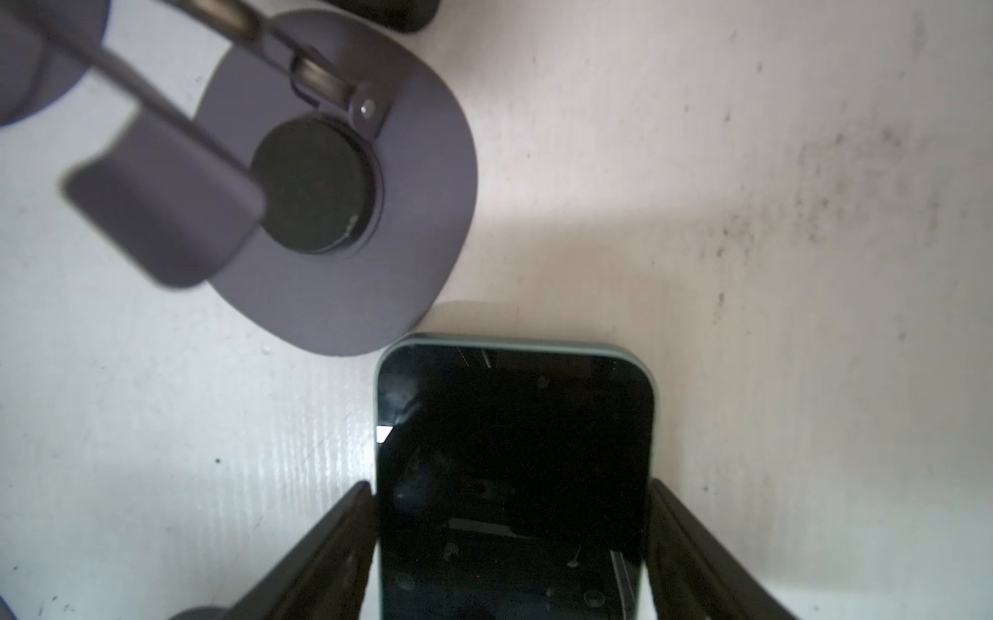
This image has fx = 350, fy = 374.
(1) What's the left-right, up-down, front-back correction to get the jaws on the phone near x=514, y=483?
Solution: 0.2 centimetres right, 0.4 centimetres up, 0.2 centimetres forward
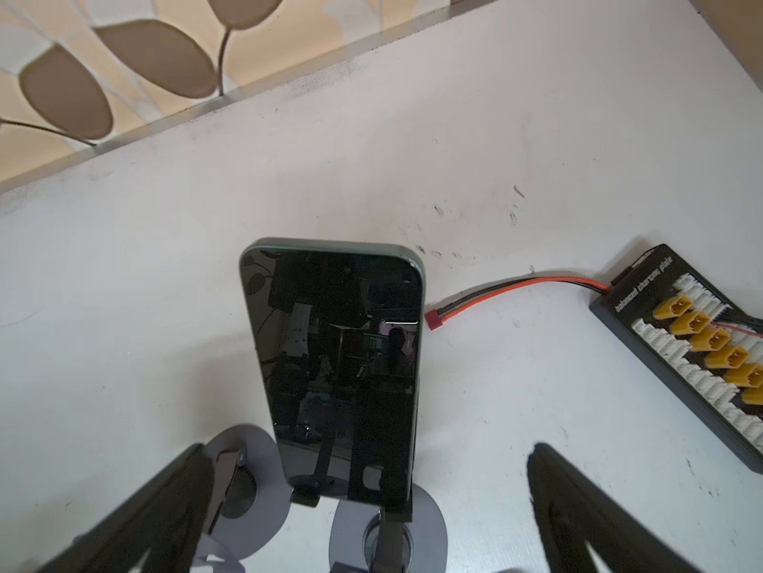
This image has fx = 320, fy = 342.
(2) What's the left-right, up-down, front-back correction to get the jaws on the phone near x=336, y=347?
Solution: 1.3 centimetres left, 0.2 centimetres up, 4.9 centimetres forward
